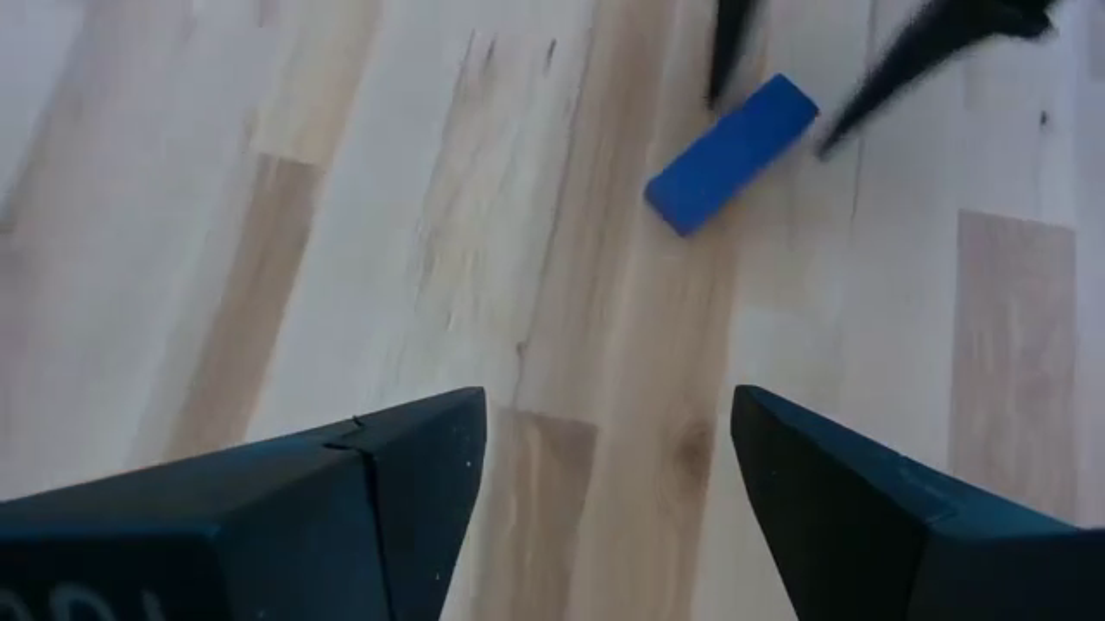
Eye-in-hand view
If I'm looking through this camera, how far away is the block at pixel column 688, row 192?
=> 22 centimeters
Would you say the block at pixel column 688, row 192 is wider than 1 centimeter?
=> Yes
